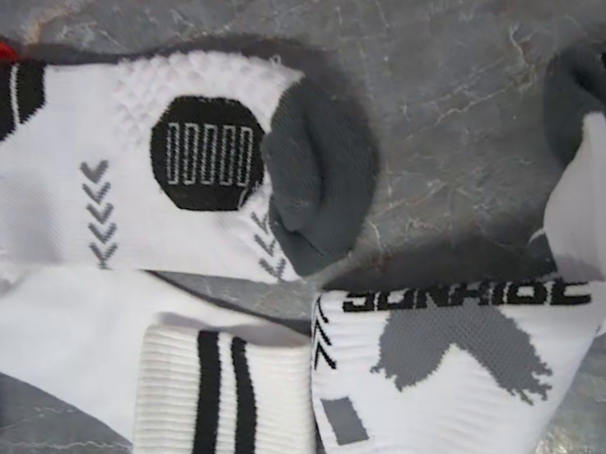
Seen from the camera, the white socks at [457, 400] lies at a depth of 18.2 centimeters.
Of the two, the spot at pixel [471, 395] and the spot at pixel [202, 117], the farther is the spot at pixel [202, 117].
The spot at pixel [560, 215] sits 16.9 centimeters from the camera.
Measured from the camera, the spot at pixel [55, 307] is 28.5 centimeters away.
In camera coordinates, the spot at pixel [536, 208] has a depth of 20.5 centimeters.
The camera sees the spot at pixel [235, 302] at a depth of 25.8 centimeters.
